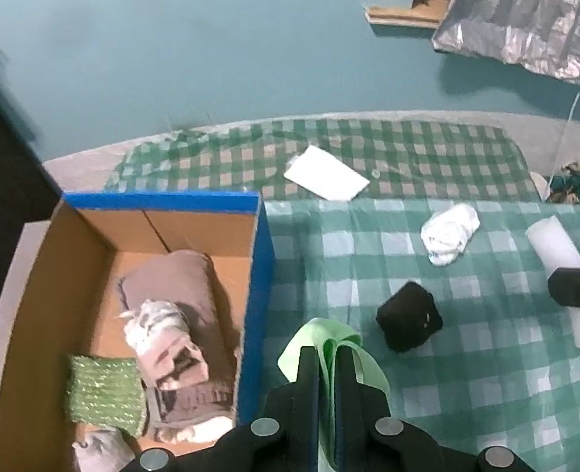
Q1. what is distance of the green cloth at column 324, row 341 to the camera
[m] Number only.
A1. 0.123

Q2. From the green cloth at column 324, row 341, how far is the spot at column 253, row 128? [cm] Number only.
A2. 90.4

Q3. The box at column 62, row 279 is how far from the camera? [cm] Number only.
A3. 33.0

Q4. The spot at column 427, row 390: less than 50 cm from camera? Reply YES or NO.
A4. YES

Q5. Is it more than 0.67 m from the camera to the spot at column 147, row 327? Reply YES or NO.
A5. NO

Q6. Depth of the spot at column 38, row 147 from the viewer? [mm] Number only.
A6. 912

